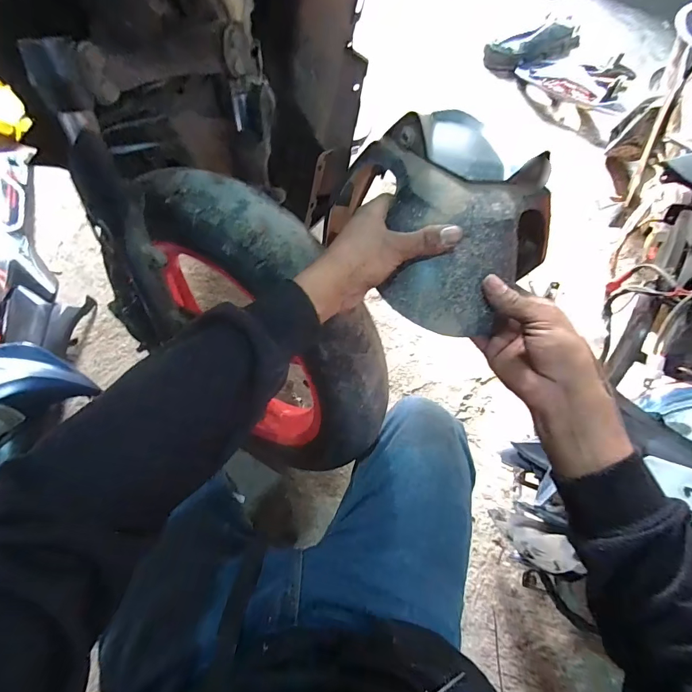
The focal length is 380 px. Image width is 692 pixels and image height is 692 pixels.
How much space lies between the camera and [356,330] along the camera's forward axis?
426 millimetres

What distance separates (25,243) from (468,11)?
62.01 inches

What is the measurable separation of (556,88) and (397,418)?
1.260 meters

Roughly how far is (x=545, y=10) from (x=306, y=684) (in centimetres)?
189.7

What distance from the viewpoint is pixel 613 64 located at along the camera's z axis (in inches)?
47.04

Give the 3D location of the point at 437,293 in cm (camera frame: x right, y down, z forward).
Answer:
(7.6, -4.3, 31.6)

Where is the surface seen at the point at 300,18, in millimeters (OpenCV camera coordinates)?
(-58, -421, 487)

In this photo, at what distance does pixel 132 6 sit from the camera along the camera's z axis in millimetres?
338

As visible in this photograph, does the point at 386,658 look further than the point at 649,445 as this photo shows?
No

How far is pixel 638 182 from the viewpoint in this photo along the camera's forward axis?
2.254 ft

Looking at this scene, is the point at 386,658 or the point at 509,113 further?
the point at 509,113

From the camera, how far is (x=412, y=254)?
0.315 meters

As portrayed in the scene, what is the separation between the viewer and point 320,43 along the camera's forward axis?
0.519m

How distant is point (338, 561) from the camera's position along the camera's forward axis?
483 millimetres

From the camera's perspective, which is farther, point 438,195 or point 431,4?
point 431,4

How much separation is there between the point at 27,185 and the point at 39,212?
8.4 cm

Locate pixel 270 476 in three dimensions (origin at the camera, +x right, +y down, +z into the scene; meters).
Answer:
(-0.153, 0.265, 0.771)

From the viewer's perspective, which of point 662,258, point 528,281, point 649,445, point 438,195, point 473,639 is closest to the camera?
point 438,195

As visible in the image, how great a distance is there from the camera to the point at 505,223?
34.7cm

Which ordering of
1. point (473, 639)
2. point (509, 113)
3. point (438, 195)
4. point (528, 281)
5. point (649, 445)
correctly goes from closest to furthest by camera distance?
point (438, 195) → point (649, 445) → point (473, 639) → point (528, 281) → point (509, 113)

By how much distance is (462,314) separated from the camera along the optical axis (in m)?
0.316

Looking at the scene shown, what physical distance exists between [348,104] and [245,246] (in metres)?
0.367

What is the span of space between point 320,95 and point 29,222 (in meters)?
0.877
